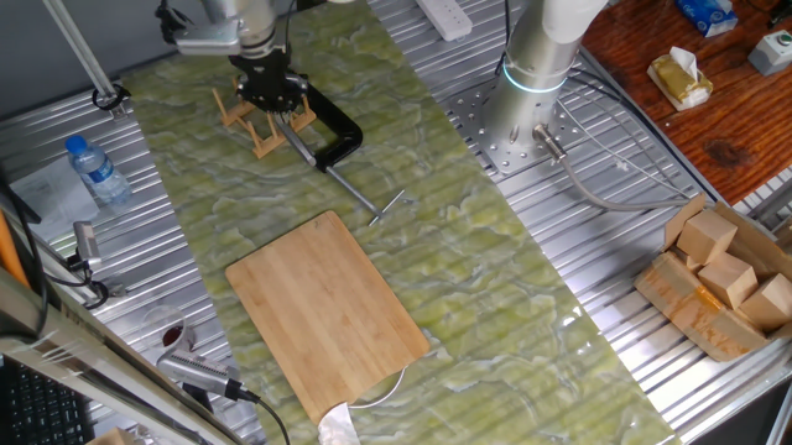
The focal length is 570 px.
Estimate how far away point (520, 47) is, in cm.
102.0
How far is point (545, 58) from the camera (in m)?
1.01
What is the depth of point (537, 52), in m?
1.00
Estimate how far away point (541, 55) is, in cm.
100.1
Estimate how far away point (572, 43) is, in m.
0.99
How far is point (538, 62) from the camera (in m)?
1.02
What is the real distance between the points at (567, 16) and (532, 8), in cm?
6.5
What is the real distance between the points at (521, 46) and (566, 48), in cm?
7.7
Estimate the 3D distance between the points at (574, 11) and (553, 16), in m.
0.03
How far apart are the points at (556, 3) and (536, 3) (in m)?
0.05
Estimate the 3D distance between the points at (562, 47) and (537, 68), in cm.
6.0
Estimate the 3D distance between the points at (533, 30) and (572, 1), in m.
0.10
